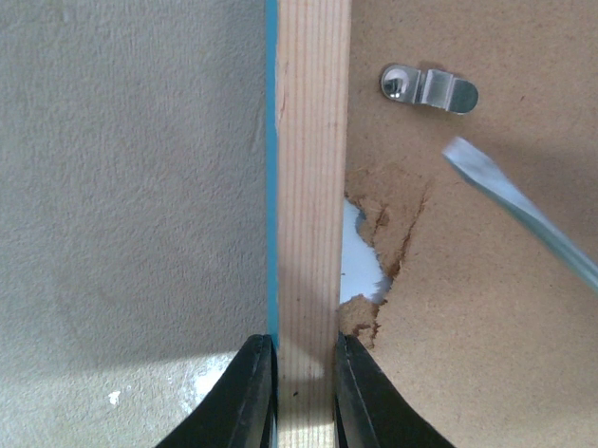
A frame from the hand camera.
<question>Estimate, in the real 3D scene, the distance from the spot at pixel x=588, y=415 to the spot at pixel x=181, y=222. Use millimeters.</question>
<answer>They're about 145 millimetres apart.</answer>
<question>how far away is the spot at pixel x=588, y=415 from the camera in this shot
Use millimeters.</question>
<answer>Looks like 123 millimetres.</answer>
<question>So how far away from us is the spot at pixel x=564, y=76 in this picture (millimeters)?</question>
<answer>About 99 millimetres.</answer>
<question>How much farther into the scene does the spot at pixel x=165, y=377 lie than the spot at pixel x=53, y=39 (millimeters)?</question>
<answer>Approximately 21 millimetres.</answer>
